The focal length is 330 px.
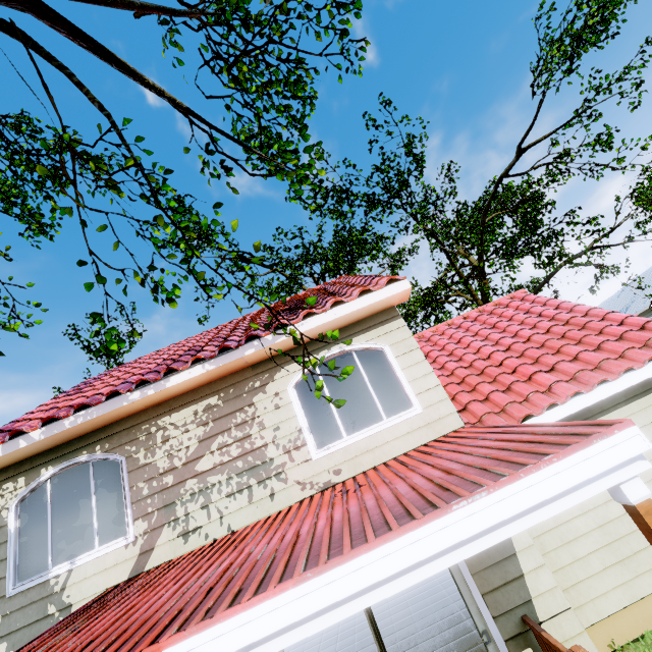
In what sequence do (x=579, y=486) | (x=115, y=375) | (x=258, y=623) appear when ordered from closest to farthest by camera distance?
(x=258, y=623), (x=579, y=486), (x=115, y=375)

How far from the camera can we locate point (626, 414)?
20.2ft

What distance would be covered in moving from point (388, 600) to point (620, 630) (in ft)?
19.9

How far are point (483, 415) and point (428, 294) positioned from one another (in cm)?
1394

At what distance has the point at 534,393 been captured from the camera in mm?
6207

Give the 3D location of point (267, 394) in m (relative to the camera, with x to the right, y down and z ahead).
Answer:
(-1.05, 1.24, 5.86)

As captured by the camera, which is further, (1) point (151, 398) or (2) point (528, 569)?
(1) point (151, 398)

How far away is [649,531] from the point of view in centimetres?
222

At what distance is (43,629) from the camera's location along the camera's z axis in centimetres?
472

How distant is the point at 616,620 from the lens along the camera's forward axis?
5.00 metres

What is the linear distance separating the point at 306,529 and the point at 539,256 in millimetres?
14664

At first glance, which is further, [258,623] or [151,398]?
[151,398]

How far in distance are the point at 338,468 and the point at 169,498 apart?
279 centimetres

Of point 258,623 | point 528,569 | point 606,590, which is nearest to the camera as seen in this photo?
point 258,623

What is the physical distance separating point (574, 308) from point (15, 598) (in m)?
12.6

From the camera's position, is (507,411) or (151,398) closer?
(151,398)

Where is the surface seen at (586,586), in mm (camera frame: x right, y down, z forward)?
(4142, 4142, 5188)

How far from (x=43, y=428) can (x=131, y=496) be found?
6.29 ft

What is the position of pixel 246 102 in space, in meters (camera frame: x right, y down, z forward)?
(-1.31, -3.66, 5.34)

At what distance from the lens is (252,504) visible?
5.15m

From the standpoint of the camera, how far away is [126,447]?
571 centimetres

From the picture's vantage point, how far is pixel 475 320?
10000 mm

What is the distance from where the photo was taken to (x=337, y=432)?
5531 mm
